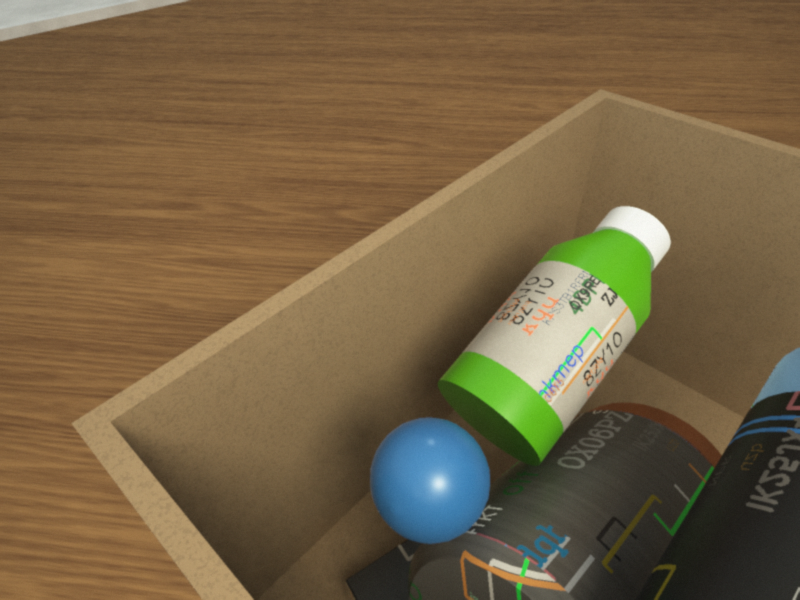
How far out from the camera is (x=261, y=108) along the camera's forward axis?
69.5cm

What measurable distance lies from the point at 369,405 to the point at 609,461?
11.2 cm

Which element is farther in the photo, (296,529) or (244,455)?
(296,529)

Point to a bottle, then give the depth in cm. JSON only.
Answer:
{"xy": [558, 335], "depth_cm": 20.6}

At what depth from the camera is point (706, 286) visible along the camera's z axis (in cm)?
32.4

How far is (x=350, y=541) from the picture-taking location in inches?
11.86

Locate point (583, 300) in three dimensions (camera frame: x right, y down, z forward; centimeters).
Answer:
(6.9, 0.0, 21.1)

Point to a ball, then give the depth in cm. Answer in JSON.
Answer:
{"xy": [429, 480], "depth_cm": 16.8}

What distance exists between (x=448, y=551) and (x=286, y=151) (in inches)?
20.26

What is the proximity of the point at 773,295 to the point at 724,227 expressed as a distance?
4.5 centimetres

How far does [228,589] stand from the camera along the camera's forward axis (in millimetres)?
127

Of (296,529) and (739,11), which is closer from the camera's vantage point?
(296,529)

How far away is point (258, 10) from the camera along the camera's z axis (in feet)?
3.205

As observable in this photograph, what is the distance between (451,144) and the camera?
0.619 metres

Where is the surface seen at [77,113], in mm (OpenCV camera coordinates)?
(-399, -231, 695)

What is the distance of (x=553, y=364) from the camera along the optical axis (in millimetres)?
203

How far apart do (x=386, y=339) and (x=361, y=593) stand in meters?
0.118

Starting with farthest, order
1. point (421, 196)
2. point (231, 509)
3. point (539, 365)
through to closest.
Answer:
point (421, 196), point (231, 509), point (539, 365)

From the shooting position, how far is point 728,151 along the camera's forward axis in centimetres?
27.8
